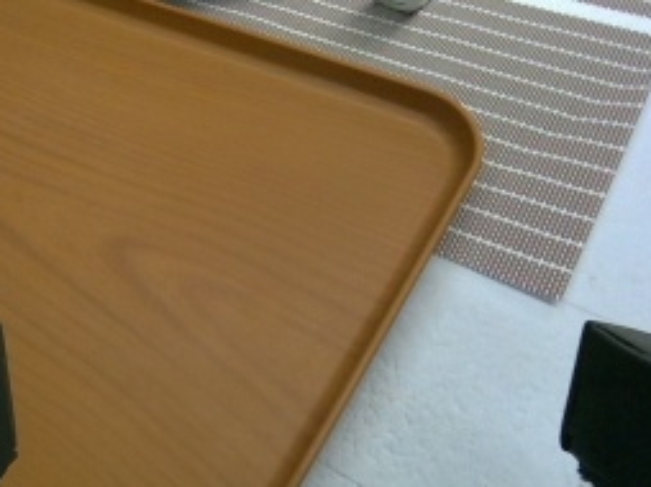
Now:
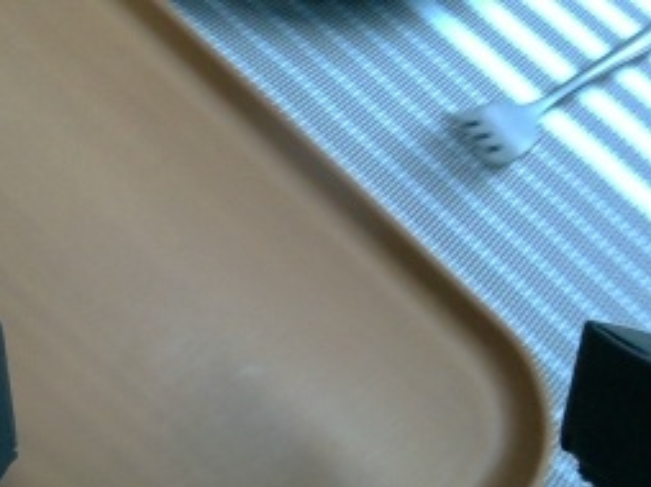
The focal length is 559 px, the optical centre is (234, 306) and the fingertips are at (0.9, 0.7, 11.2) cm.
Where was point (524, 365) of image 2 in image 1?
[457, 112]
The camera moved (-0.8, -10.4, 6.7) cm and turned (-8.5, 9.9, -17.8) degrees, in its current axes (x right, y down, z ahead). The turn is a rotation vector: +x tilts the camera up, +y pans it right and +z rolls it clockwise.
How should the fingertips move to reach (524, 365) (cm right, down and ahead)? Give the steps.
In image 1: (457, 112)
Lens distortion: small
Without the rotation = (457, 112) rotated by (8.5, -9.9, 17.8) degrees = (421, 94)
Disparity in y = 94 − 365 = -271 px
Pixels from centre = 94 − 306 = -212 px
Depth = (focal length × move down − pixels from centre × move ahead) ÷ disparity = (559 × (-10.4) − (-212) × 6.7) ÷ (-271) = (-5813.6 − (-1420.4)) ÷ (-271) = -4393.2 ÷ (-271) = 16.2 cm
Right of the camera = (x − centre x) × depth ÷ focal length = (524 − 234) × 16.2 ÷ 559 = 8.4 cm
Down from the camera = (y − centre y) × depth ÷ focal length = (365 − 306) × 16.2 ÷ 559 = 1.7 cm
Offset = (right, down, depth) − fingertips = (8.4, 1.7, 16.2) − (0.9, 0.7, 11.2) = (7.5, 1.0, 5.0) cm
Would the fingertips close on that exact spot? no
